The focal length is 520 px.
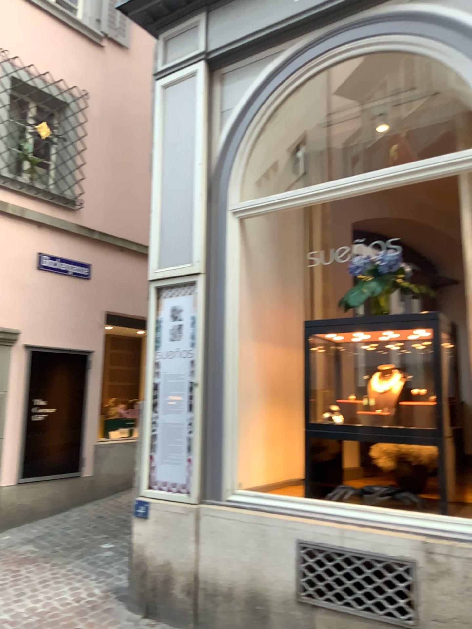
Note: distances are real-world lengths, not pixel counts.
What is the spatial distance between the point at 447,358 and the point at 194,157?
2332 millimetres

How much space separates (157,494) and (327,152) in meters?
3.07

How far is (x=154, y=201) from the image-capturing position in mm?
4082

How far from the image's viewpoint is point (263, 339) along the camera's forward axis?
4012mm

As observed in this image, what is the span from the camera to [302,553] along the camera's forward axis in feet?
9.86

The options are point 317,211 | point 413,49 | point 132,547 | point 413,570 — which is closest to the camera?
point 413,570

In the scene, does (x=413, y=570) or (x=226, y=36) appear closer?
(x=413, y=570)

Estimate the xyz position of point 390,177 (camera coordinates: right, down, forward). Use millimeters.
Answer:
(936, -786, 3125)

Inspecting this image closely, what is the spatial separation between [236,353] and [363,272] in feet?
3.47

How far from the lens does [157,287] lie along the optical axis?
390cm

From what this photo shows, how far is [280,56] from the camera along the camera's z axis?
12.5 ft

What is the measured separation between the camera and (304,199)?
3543 millimetres

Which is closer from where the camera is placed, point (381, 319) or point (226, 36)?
point (381, 319)

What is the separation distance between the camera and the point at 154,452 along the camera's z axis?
3.90 meters

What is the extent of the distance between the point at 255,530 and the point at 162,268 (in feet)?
6.35

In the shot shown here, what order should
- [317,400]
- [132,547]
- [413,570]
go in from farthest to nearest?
[317,400] → [132,547] → [413,570]

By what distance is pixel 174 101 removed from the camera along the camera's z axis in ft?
13.8

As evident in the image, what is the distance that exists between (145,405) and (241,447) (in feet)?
2.58

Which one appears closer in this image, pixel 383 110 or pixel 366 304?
pixel 366 304

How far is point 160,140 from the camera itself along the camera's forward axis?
4.20m

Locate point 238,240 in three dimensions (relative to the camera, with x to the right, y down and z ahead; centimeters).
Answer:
(3, -50, 391)

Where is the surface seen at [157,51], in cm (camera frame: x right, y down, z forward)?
(-66, -219, 445)

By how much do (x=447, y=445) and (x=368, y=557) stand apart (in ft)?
2.56
